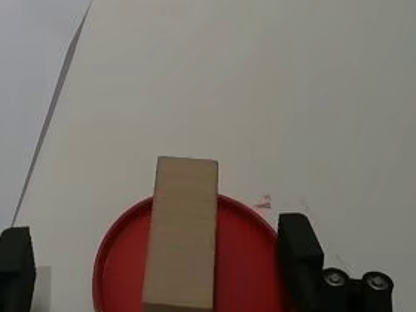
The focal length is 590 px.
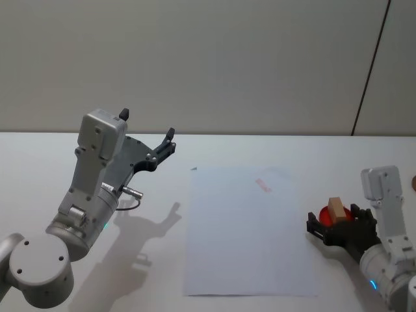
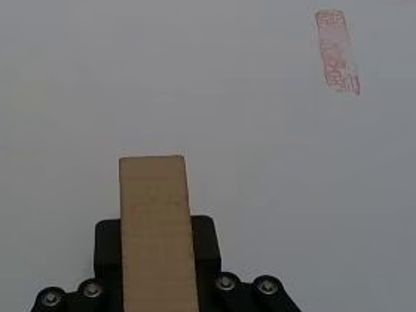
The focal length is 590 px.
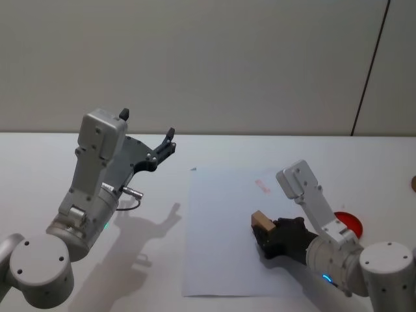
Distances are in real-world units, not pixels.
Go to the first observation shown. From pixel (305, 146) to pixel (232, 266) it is 0.067 metres.
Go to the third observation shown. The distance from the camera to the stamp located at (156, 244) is 0.147 metres.
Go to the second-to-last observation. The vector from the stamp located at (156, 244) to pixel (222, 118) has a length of 0.078 metres.
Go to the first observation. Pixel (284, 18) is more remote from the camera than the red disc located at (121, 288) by 0.092 metres.
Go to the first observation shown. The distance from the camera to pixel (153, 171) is 0.228 metres.
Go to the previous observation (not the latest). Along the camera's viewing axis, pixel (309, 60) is 0.232 metres out.
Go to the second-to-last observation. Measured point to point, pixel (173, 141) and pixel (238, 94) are 0.032 metres apart.
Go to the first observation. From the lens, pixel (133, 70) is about 0.256 metres away.
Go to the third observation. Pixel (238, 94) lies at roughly 0.220 metres from the camera.
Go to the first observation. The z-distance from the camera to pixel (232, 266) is 0.199 metres.
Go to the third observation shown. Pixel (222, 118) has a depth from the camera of 0.215 metres.
